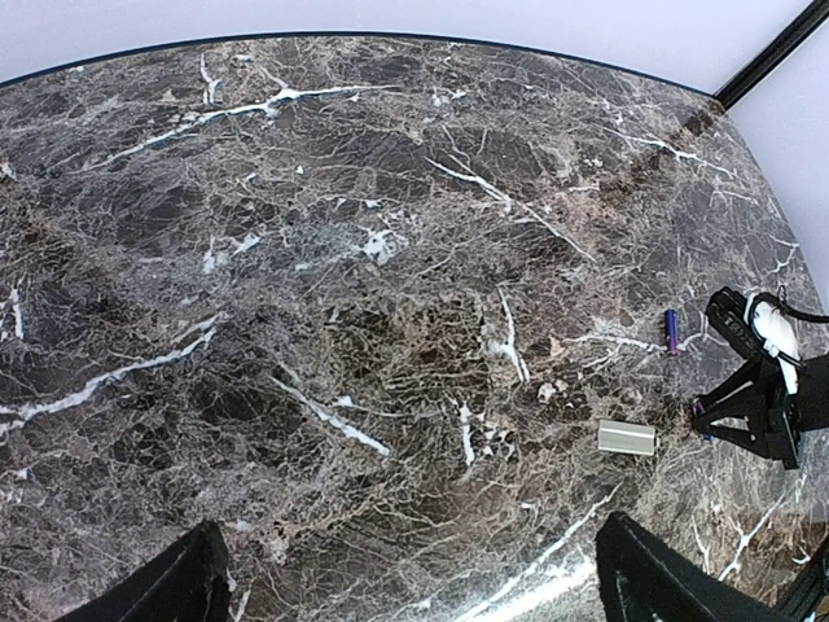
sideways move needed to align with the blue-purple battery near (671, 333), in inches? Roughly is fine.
Laterally, the blue-purple battery near (671, 333) lies away from the gripper tips by 9 in right.

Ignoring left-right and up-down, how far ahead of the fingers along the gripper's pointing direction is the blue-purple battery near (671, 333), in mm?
Only counting the approach direction, the blue-purple battery near (671, 333) is forward of the fingertip plane by 253 mm.

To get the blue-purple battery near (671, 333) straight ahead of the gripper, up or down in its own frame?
For pointing at the blue-purple battery near (671, 333), the required vertical shift in gripper coordinates is down.

